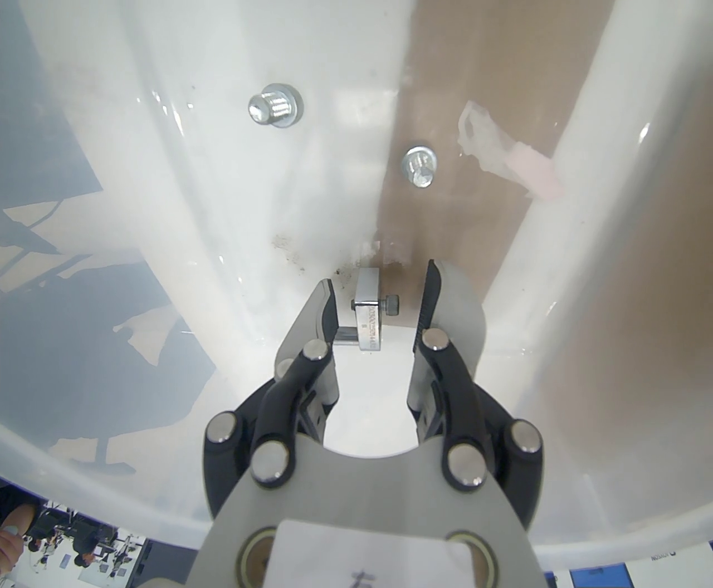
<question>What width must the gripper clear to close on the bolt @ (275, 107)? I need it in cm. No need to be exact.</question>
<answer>2 centimeters.</answer>
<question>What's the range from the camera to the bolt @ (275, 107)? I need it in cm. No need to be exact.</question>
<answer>8 centimeters.</answer>
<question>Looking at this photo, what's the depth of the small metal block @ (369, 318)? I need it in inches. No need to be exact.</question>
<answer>5 inches.</answer>
